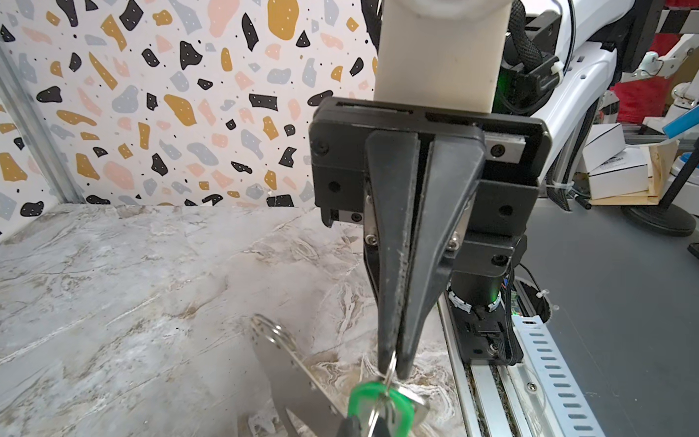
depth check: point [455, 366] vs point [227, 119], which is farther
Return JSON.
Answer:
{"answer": "point [227, 119]"}
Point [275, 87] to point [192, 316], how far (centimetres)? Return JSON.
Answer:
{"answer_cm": 40.8}
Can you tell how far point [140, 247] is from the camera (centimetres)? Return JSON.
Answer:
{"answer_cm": 56.8}
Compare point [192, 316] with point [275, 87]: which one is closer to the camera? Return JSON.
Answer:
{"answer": "point [192, 316]"}
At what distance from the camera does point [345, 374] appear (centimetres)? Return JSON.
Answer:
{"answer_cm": 35.3}
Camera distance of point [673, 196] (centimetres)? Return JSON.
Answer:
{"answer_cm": 57.4}
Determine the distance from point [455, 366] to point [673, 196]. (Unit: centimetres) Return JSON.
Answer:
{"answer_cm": 55.6}
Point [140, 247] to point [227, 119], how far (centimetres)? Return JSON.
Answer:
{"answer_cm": 27.0}
